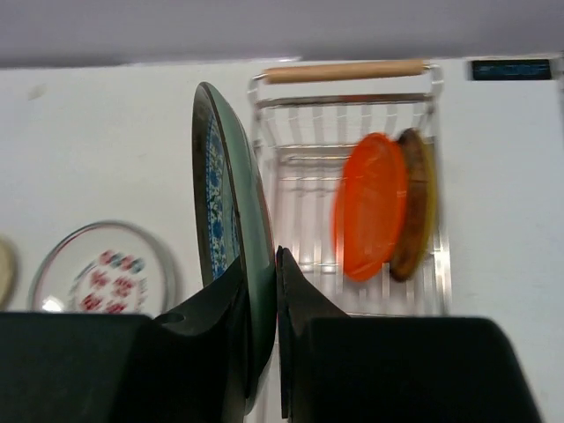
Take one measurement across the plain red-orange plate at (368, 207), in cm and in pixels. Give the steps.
Real span ≈ 14.2 cm
Edges: (360, 281), (379, 133)
Span in the image = √((379 - 360)² + (281 - 133)²) = 149 px
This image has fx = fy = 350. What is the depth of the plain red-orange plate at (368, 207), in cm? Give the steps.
Depth = focal length · real span / span in the image = 350 · 14.2 / 149 = 33.4 cm
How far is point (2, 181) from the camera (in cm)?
56.7
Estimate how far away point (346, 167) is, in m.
0.392
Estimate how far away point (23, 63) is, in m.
0.636
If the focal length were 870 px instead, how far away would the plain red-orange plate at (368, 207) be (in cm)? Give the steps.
Depth = focal length · real span / span in the image = 870 · 14.2 / 149 = 82.9 cm
